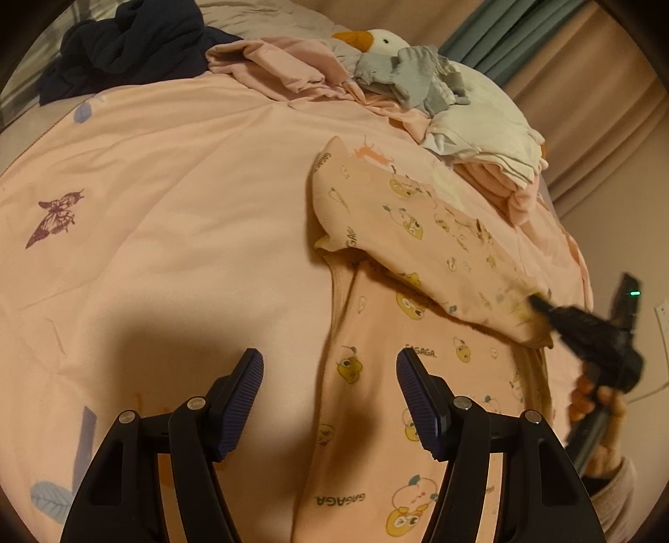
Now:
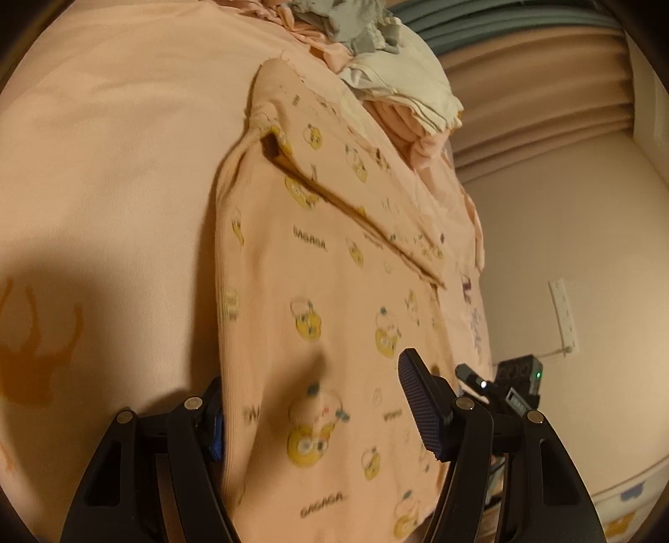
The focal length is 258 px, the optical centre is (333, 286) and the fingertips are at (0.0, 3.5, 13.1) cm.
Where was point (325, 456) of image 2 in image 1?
[415, 527]
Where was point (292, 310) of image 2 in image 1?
[403, 420]
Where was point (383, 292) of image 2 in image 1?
[489, 380]
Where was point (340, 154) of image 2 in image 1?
[439, 244]
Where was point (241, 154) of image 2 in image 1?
[353, 281]
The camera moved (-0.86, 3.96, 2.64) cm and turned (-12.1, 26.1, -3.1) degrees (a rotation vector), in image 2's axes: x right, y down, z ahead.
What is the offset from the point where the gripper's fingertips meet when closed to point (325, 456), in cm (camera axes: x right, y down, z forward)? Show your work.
Match in image 1: (415, 527)
Lens distortion: too large to triangulate
Estimated depth ≈ 12.0 cm
Right of the camera ≈ -0.4 cm
Down from the camera ≈ 9.4 cm
Offset = (right, down, depth) − fingertips = (-0.4, 9.4, 12.0) − (0.0, 3.5, 13.1) = (-0.4, 5.9, -1.1) cm
If I closed now, would that point be between the fingertips? no
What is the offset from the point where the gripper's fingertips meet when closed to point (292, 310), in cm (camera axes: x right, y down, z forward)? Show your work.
Match in image 1: (403, 420)
Lens distortion: too large to triangulate
Estimated depth ≈ 13.6 cm
Right of the camera = (x − centre x) × depth / focal length = (292 − 333) × 13.6 / 258 = -2.2 cm
Down from the camera = (y − centre y) × depth / focal length = (310 − 286) × 13.6 / 258 = 1.3 cm
Offset = (right, down, depth) − fingertips = (-2.2, 1.3, 13.6) − (0.0, 3.5, 13.1) = (-2.2, -2.2, 0.5) cm
If I closed now, would that point be between the fingertips? no
